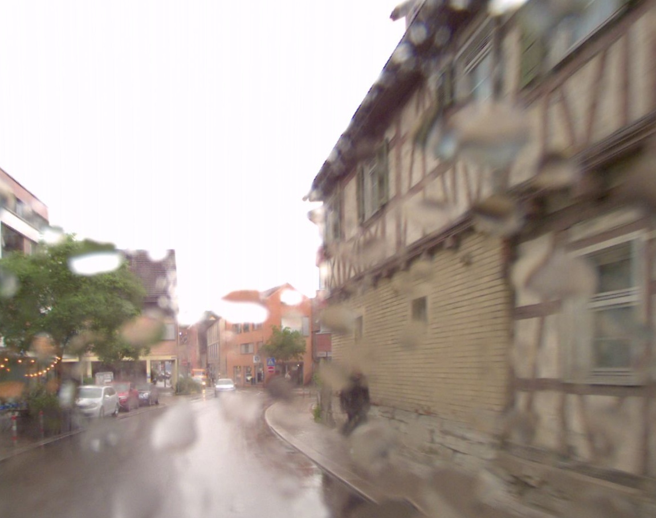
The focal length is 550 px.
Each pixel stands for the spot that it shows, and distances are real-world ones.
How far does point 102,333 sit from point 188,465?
14025 millimetres

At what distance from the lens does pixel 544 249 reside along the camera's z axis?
7.05 m

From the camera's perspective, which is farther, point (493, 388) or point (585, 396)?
point (493, 388)

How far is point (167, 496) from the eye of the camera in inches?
260

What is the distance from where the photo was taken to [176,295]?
5102 cm

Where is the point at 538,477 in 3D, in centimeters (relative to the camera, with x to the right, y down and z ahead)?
(222, 234, 632)

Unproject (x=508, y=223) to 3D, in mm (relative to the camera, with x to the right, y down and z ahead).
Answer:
(2047, -342, 7579)

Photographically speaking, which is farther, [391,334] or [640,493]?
[391,334]

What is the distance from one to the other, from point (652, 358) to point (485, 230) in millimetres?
2936

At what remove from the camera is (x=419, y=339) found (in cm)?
986

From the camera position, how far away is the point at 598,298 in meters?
6.32

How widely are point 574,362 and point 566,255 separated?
110 cm

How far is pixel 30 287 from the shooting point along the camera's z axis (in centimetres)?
1979

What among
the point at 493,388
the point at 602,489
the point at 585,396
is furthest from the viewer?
the point at 493,388

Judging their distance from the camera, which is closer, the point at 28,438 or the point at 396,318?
the point at 396,318

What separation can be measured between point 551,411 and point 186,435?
10272mm

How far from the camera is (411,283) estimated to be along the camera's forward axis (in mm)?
10424

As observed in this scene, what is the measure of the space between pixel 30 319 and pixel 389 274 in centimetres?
1201

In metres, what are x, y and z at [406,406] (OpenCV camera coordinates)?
(1.37, 2.64, 10.32)

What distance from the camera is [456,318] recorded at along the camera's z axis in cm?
867

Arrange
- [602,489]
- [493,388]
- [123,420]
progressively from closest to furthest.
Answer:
[602,489], [493,388], [123,420]

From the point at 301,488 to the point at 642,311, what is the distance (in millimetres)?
4417

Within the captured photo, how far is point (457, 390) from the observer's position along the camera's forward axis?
8.50 metres
